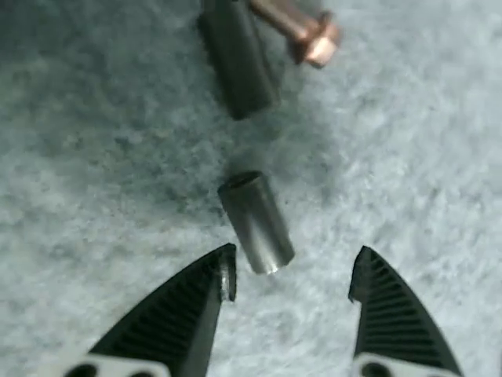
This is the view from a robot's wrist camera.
- the single sleeve at (257, 221) length estimate: 39 mm
- camera depth of the single sleeve at (257, 221): 126 mm
- the single sleeve at (257, 221) breadth: 18 mm
